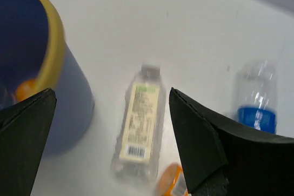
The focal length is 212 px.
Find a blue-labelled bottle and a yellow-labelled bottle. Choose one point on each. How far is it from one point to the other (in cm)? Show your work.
Blue-labelled bottle: at (256, 99), depth ≈ 44.8 cm
Yellow-labelled bottle: at (140, 134), depth ≈ 37.8 cm
Gap across the image ≈ 26.0 cm
Depth gap = 44.8 − 37.8 = 7.0 cm
Straight-line distance = √(gap across the image² + depth gap²) = √(26.0² + 7.0²) = 26.9 cm
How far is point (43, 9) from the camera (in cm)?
29.7
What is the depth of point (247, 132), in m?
0.08
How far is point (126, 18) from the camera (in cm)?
59.5
